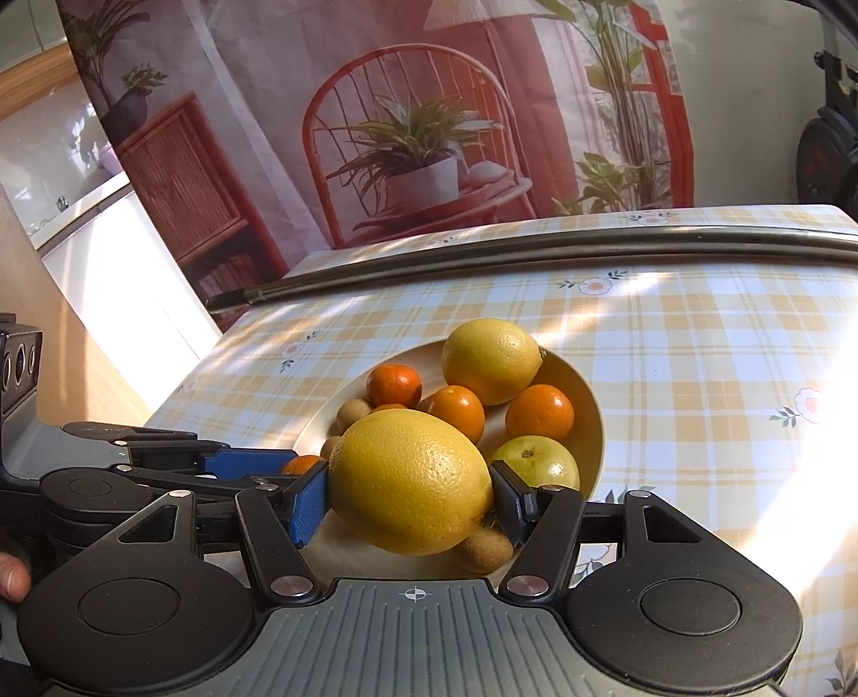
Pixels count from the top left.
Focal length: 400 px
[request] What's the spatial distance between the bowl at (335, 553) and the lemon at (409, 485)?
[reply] 13.2 centimeters
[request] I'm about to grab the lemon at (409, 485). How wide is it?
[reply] About 5.0 centimeters across.
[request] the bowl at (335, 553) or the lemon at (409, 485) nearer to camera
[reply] Closer: the lemon
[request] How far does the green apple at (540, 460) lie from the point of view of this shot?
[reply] 17.0 centimeters, roughly.
